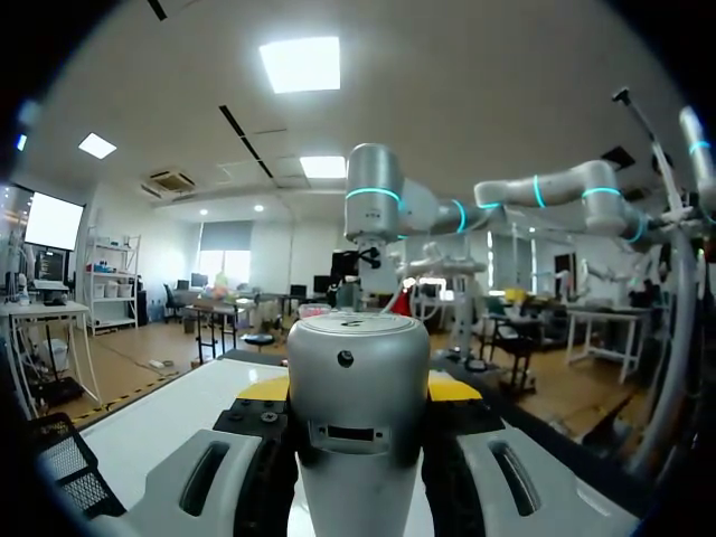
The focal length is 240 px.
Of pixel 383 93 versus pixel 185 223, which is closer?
pixel 383 93

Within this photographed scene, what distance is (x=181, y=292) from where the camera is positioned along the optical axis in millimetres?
4262

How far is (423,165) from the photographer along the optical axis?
290.6 cm

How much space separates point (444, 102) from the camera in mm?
1656

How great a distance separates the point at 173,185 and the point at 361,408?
15.188 feet

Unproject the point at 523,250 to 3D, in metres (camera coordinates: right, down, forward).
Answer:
(3.564, -0.598, 4.418)

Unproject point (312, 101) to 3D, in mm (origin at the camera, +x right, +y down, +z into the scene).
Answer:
(-472, -1634, 1726)

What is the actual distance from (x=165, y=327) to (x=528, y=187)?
5.406m

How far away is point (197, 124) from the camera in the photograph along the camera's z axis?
5.551 feet

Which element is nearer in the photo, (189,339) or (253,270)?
(189,339)

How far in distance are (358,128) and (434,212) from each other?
2.254 m

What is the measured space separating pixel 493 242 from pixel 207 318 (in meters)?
6.654

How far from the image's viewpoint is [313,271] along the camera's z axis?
5.050 m

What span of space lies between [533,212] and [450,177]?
2.227m

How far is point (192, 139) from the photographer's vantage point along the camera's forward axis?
6.295 feet

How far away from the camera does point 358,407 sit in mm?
67

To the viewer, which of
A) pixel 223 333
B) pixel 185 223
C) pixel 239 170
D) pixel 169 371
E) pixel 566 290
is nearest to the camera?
pixel 169 371

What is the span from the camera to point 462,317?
2065 millimetres

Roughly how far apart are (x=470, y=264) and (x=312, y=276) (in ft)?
12.316

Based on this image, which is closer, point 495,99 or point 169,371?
point 495,99

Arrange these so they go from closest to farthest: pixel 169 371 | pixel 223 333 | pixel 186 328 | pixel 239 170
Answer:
pixel 169 371 → pixel 223 333 → pixel 239 170 → pixel 186 328

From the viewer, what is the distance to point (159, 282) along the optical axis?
12.570ft

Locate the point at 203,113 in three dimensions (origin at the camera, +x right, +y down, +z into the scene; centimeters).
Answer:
(-162.5, -165.5, 154.8)
